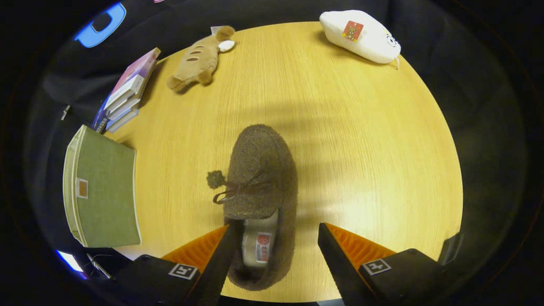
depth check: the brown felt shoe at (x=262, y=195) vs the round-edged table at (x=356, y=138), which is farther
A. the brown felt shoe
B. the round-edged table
B
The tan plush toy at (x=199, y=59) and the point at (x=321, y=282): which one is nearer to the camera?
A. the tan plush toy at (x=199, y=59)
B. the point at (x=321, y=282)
B
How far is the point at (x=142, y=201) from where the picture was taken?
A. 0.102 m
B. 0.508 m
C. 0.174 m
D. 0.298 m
D
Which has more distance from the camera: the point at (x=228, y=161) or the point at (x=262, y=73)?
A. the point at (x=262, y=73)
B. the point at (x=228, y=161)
A
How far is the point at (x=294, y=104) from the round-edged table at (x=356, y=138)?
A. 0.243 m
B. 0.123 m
B
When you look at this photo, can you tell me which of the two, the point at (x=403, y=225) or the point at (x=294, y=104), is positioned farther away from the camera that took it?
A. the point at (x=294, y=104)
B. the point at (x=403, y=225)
A
